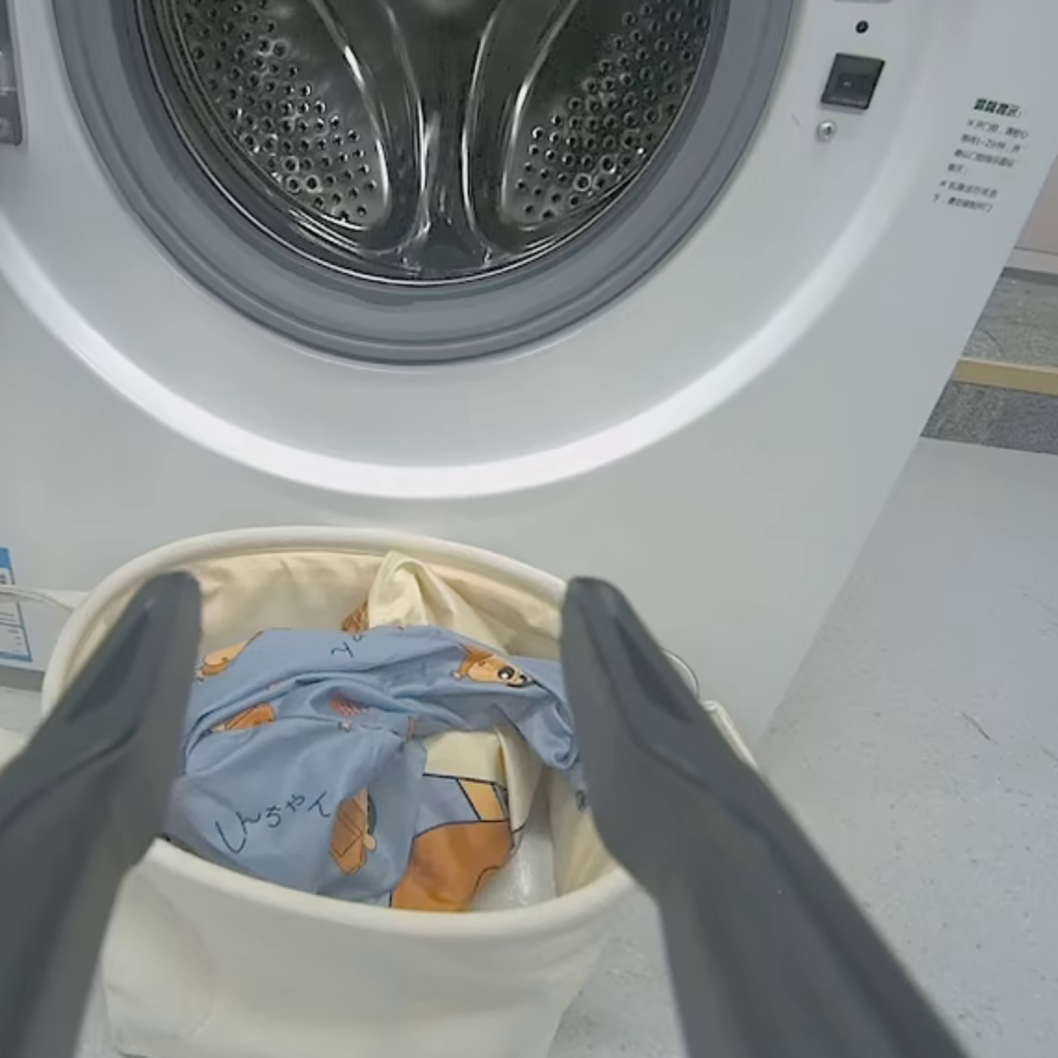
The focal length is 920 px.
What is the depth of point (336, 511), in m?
0.572
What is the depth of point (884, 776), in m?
0.738
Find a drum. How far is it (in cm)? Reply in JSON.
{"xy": [433, 62], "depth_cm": 77.4}
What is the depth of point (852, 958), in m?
0.059
